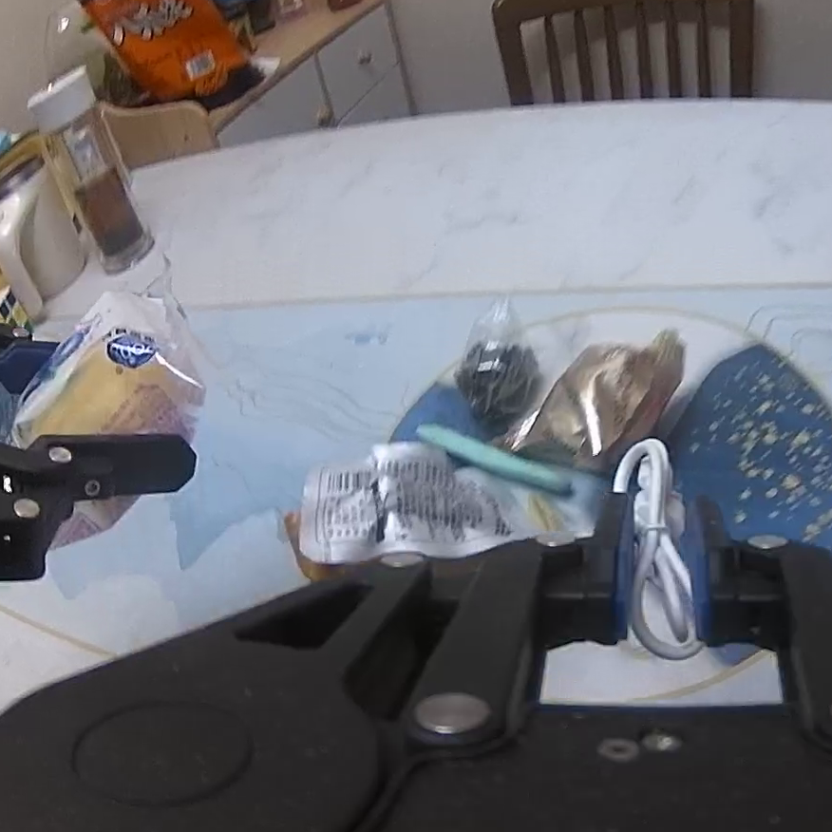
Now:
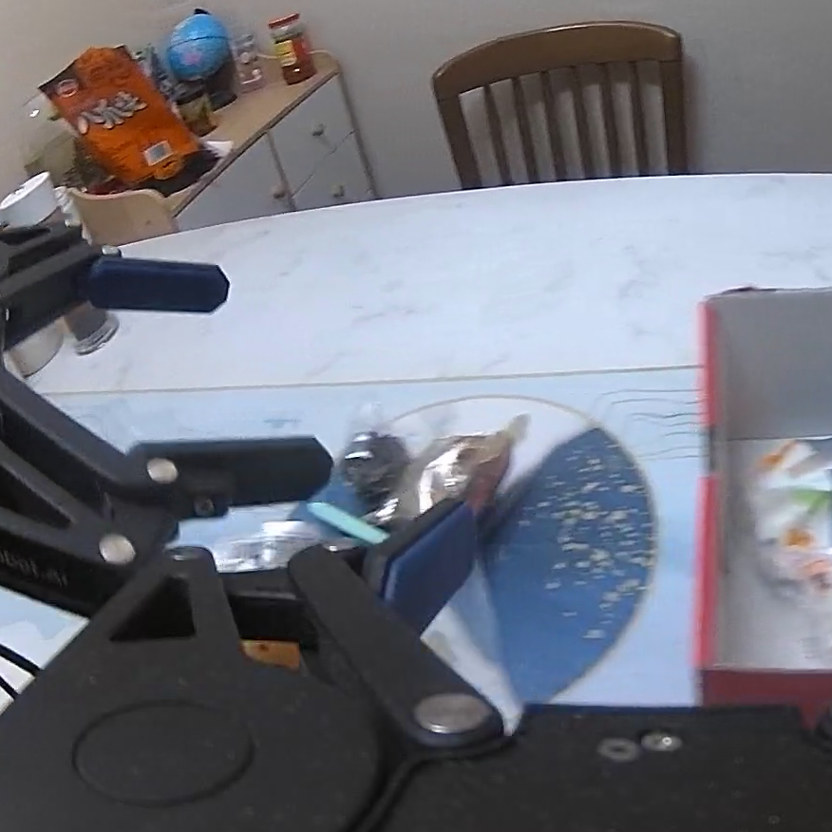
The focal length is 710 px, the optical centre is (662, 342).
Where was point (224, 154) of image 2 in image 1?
[270, 73]
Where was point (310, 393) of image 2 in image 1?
[402, 305]
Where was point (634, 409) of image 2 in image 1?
[799, 326]
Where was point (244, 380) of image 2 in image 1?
[317, 293]
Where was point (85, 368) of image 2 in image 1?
[115, 287]
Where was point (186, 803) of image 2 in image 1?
on the gripper
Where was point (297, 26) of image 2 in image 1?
out of view
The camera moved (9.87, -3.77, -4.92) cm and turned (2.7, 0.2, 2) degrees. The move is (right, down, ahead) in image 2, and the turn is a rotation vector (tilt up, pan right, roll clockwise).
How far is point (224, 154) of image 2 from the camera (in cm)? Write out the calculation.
Match in image 1: (270, 73)
Lens distortion: too large to triangulate
Estimated depth ≈ 90.4 cm
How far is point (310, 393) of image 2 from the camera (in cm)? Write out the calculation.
Match in image 1: (402, 305)
Lens distortion: too large to triangulate
Estimated depth ≈ 51.1 cm
